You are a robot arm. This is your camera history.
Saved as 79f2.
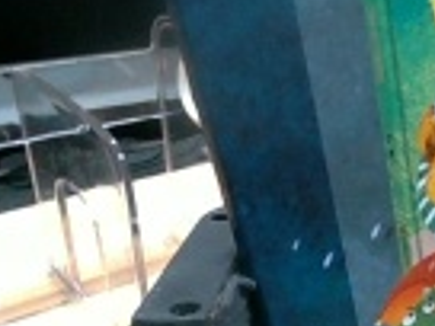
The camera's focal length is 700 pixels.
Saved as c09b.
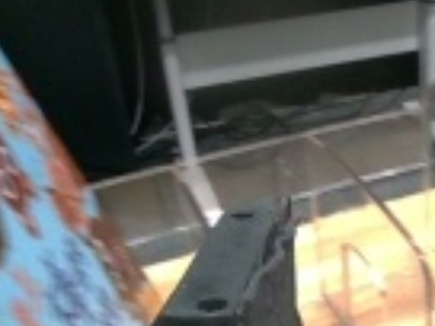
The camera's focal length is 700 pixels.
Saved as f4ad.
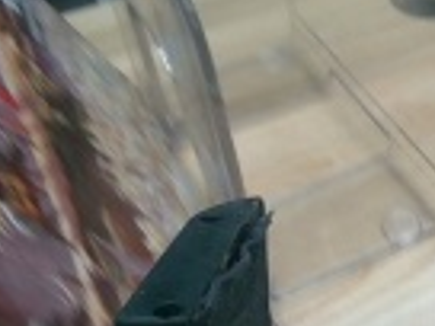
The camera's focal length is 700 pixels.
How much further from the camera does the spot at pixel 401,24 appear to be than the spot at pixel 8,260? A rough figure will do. Depth difference is 3 inches.
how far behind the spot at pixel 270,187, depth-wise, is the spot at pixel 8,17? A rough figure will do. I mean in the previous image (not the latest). The gap is 51 inches.
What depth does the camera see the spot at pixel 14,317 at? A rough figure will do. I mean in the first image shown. I'd say 16 inches.
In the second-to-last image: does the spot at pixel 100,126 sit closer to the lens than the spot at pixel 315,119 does yes
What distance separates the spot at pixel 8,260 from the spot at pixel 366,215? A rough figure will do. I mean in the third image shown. It comes to 6 inches.
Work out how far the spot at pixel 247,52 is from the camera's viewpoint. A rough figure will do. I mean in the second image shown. It's about 77 inches away.
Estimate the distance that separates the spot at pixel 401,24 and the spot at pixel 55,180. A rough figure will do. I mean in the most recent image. Looks like 5 inches.
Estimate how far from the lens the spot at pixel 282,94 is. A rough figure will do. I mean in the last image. I'd estimate 13 inches.
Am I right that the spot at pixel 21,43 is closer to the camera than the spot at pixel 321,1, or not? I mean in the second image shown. yes
